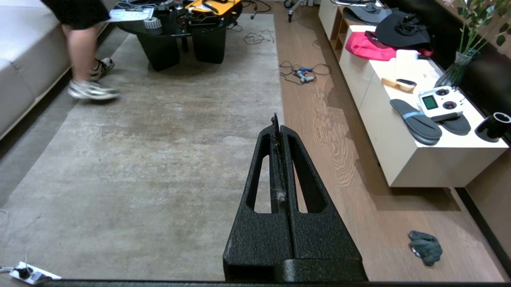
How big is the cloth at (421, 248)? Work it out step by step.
True size ~ 11.7 cm
Edges: (415, 255), (434, 236)
Apparent size = sqrt((434 - 415)**2 + (255 - 236)**2) = 27 px
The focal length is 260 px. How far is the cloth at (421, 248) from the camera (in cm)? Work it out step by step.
Distance from the camera = focal length * true size / apparent size = 260 * 11.7 / 27 = 112.7 cm
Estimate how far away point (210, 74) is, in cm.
203.7
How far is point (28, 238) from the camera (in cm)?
114.9
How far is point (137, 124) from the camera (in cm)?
164.3
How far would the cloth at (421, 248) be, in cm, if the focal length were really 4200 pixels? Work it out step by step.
Distance from the camera = focal length * true size / apparent size = 4200 * 11.7 / 27 = 1820.0 cm
